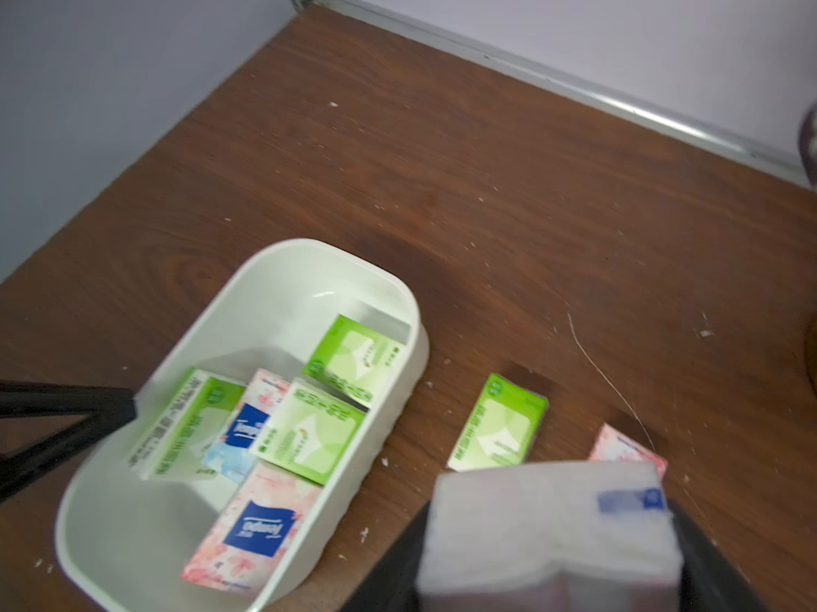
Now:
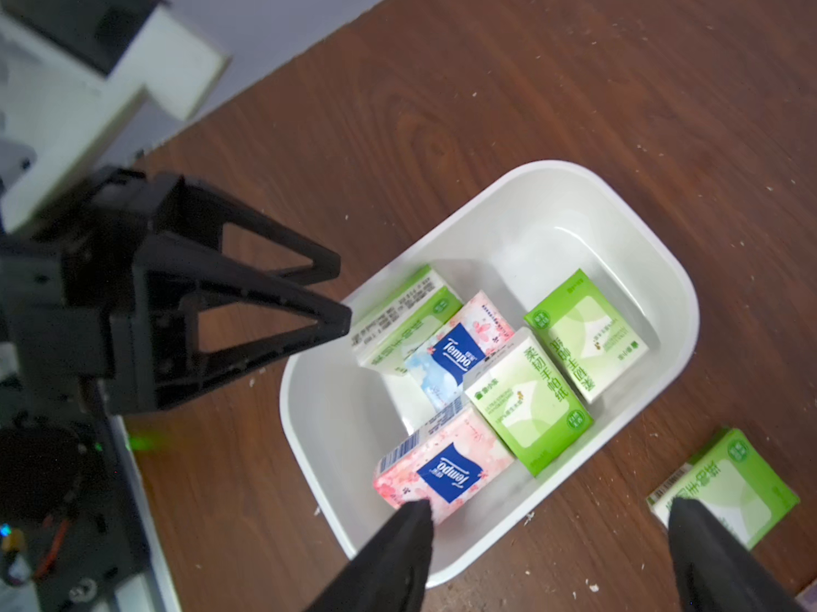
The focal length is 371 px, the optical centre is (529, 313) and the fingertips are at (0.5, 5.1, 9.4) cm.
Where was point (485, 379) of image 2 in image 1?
[265, 433]
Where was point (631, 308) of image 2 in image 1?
[399, 325]
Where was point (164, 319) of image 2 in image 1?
out of view
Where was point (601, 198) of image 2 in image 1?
[330, 256]
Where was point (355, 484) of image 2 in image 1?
[170, 589]
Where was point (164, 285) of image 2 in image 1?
out of view
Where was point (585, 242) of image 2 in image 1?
[351, 293]
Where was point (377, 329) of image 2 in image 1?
[154, 441]
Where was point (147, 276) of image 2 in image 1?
out of view
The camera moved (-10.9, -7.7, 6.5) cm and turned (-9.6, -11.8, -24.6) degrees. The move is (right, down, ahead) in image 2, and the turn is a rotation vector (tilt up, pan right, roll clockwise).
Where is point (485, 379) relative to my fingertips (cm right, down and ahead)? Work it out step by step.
In image 1: (265, 433)
Lens distortion: small
Corrected for the turn = (265, 433) rotated by (9.6, 11.8, 24.6) degrees = (358, 270)
Shift in x = 358 − 485 = -127 px
Pixels from centre = 358 − 529 = -171 px
Depth = (focal length × move right − pixels from centre × move ahead) ÷ shift = (371 × (-10.9) − (-171) × 6.5) ÷ (-127) = (-4043.9 − (-1111.5)) ÷ (-127) = -2932.4 ÷ (-127) = 23.1 cm
Right of the camera ≈ -2.7 cm
Down from the camera ≈ 3.9 cm
From the fingertips = (right, down, depth) − fingertips = (-2.7, 3.9, 23.1) − (0.5, 5.1, 9.4) = (-3.2, -1.2, 13.7) cm
Between the fingers? no
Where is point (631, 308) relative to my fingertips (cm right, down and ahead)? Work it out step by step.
In image 1: (399, 325)
Lens distortion: small
Corrected for the turn = (399, 325) rotated by (9.6, 11.8, 24.6) degrees = (496, 227)
Shift in x = 496 − 631 = -135 px
Pixels from centre = 496 − 529 = -33 px
Depth = (focal length × move right − pixels from centre × move ahead) ÷ shift = (371 × (-10.9) − (-33) × 6.5) ÷ (-135) = (-4043.9 − (-214.5)) ÷ (-135) = -3829.4 ÷ (-135) = 28.4 cm
Right of the camera = (x − centre x) × depth ÷ focal length = (631 − 529) × 28.4 ÷ 371 = 7.8 cm
Down from the camera = (y − centre y) × depth ÷ focal length = (308 − 313) × 28.4 ÷ 371 = -0.4 cm
From the fingertips = (right, down, depth) − fingertips = (7.8, -0.4, 28.4) − (0.5, 5.1, 9.4) = (7.3, -5.5, 19.0) cm
Between the fingers? no
